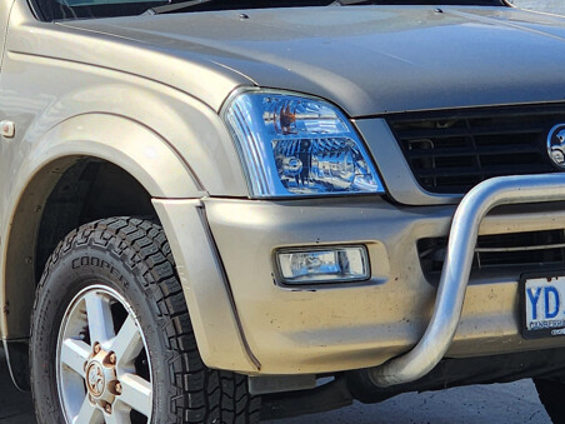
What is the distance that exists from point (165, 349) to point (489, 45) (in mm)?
1240

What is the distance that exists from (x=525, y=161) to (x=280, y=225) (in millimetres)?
728

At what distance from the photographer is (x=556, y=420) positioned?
242 inches

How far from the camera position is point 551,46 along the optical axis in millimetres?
5211

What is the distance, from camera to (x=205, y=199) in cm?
469

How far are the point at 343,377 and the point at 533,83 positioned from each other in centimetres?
93

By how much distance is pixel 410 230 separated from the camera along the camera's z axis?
15.2 ft

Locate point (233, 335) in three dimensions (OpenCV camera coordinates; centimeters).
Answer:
(-12, 31, 464)

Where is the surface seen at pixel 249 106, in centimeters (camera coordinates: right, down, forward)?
(-8, -27, 466)

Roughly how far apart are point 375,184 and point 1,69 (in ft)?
4.38

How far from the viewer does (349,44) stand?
5.05 metres

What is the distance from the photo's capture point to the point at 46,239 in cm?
549

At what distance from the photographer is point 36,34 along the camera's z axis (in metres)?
5.31

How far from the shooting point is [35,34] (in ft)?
17.4

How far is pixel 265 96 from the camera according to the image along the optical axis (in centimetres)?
469

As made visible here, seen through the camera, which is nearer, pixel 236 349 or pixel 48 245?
pixel 236 349

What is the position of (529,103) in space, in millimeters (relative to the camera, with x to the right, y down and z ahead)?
(640, -283, 4852)

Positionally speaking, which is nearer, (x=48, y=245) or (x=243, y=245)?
(x=243, y=245)

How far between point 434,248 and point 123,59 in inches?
39.8

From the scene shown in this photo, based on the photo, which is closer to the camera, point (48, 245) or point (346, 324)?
point (346, 324)

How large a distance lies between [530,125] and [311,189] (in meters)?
0.65
